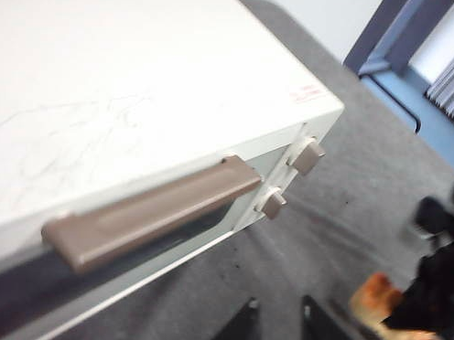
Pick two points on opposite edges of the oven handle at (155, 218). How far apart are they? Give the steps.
Real size ≈ 2.7 cm
Endpoints: (145, 191), (161, 235)
Apparent size = √((161 - 145)² + (235 - 191)²) = 47 px
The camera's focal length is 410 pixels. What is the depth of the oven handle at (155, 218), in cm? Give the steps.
Distance from the camera = focal length · real size / apparent size = 410 · 2.7 / 47 = 23.6 cm
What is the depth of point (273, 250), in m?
0.516
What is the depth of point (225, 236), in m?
0.455
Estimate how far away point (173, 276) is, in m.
0.428
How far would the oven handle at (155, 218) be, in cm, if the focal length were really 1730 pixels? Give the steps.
Distance from the camera = focal length · real size / apparent size = 1730 · 2.7 / 47 = 99.4 cm
